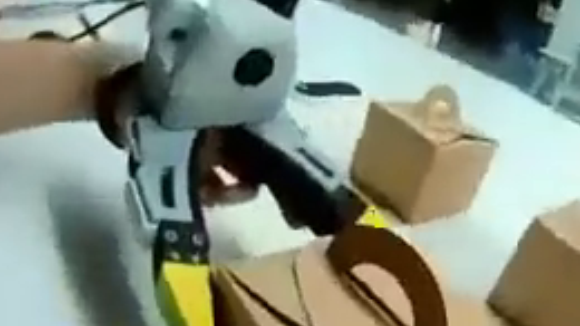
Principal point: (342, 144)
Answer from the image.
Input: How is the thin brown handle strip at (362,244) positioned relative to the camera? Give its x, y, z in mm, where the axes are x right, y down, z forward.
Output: [5, 41, 188]
